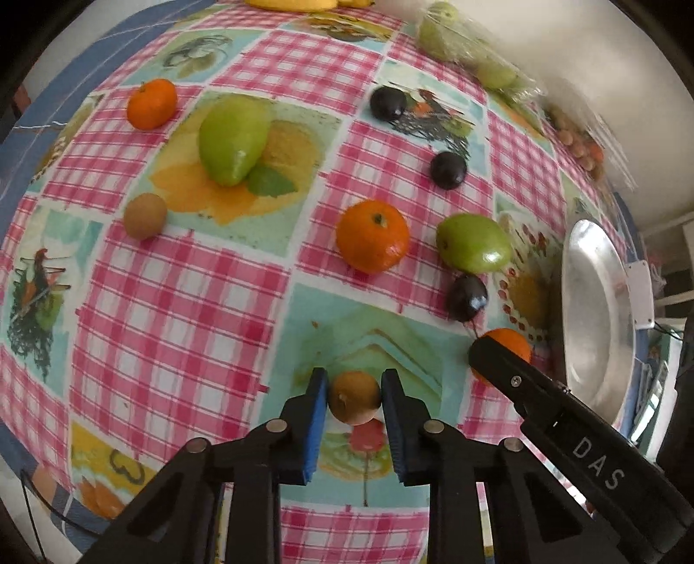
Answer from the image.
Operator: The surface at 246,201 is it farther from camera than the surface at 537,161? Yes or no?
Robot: no
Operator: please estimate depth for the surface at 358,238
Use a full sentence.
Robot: The distance from the camera to the surface at 358,238 is 11.9cm.
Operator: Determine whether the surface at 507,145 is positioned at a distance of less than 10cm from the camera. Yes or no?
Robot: no
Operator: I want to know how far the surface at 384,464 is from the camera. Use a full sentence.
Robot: The estimated depth of the surface at 384,464 from the camera is 12.9cm.
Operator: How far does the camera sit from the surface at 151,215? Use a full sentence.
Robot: The surface at 151,215 lies at roughly 10.1cm from the camera.
